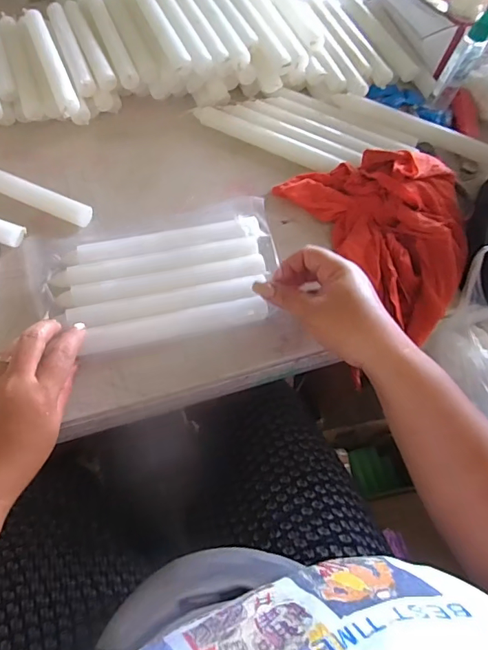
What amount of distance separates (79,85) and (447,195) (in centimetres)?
43.0

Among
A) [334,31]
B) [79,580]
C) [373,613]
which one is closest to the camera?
[373,613]

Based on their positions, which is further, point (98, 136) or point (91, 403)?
point (98, 136)

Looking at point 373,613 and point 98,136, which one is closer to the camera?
point 373,613

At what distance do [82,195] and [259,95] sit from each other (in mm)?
273

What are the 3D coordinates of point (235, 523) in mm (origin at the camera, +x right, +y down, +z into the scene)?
(-15, 212, 508)

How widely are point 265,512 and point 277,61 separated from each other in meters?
0.51

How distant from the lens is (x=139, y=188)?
0.49 meters

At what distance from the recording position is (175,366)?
40.8cm

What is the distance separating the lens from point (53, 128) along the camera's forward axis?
0.50m

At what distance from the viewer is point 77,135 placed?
504 millimetres

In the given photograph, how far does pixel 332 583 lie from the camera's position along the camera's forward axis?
27.7 centimetres

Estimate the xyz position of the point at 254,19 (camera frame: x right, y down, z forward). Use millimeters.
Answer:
(10, -387, 537)

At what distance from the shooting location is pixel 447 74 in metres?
0.58

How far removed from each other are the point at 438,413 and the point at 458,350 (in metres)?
0.15

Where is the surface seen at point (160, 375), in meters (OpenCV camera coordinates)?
(-0.078, 0.044, 0.403)

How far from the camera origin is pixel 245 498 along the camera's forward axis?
52.3 cm

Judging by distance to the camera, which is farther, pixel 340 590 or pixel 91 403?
pixel 91 403

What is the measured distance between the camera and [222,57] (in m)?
0.49

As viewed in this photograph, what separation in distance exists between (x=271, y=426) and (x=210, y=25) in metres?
0.50

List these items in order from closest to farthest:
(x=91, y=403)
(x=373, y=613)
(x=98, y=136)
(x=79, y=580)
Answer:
(x=373, y=613)
(x=91, y=403)
(x=79, y=580)
(x=98, y=136)

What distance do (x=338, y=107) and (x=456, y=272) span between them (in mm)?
265

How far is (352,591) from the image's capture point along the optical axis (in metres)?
0.26
